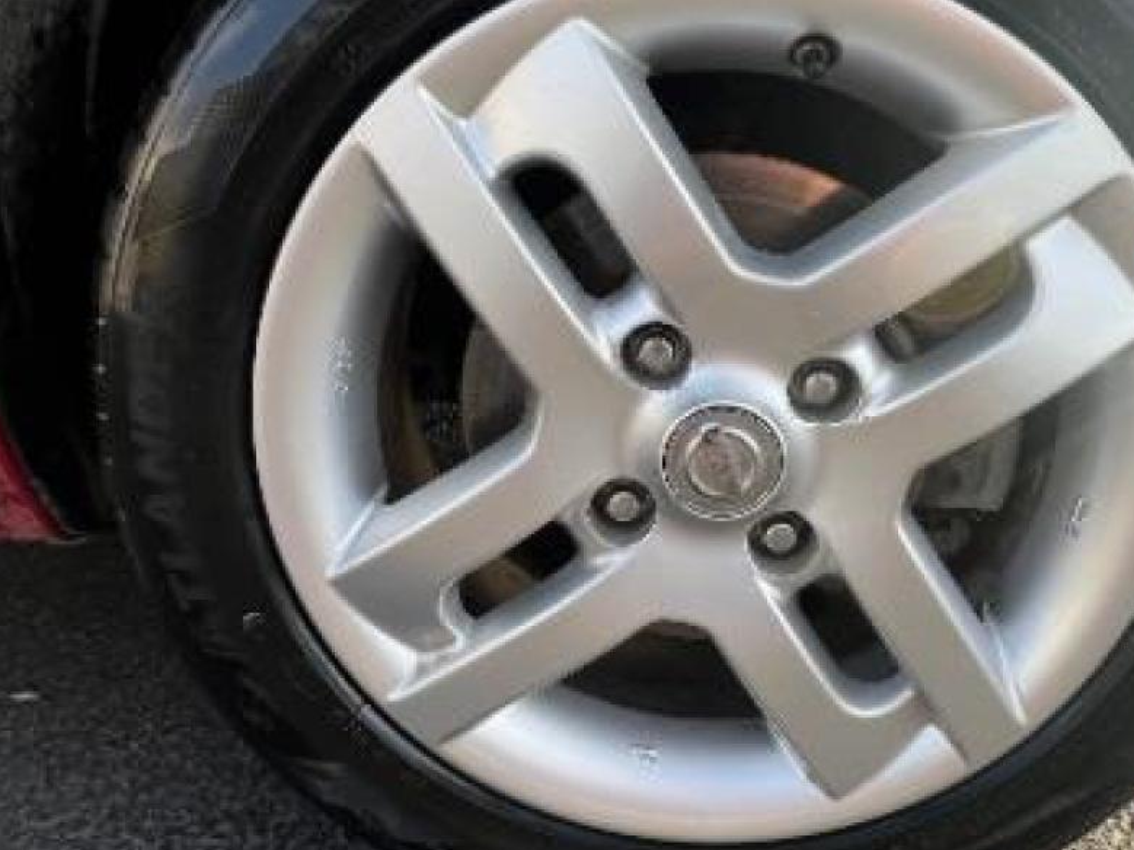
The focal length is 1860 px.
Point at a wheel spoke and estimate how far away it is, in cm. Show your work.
Position in the image: (948, 224)
Opposite edges: (789, 316), (1108, 131)
Apparent size = √((1108 − 789)² + (316 − 131)²) = 369 px
Real size ≈ 16.5 cm
Distance = focal length × real size / apparent size = 1860 × 16.5 / 369 = 83.2 cm
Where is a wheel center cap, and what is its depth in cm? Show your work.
Position in the image: (722, 460)
Opposite edges: (663, 473), (785, 449)
Apparent size = √((785 − 663)² + (473 − 449)²) = 124 px
Real size ≈ 5.7 cm
Distance = focal length × real size / apparent size = 1860 × 5.7 / 124 = 85.5 cm
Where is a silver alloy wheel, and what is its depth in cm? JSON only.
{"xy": [724, 402], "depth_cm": 84.2}
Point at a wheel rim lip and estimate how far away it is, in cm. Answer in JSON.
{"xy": [613, 738], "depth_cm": 90.6}
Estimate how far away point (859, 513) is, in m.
0.857
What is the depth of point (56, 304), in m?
0.933
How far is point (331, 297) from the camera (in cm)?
85.6
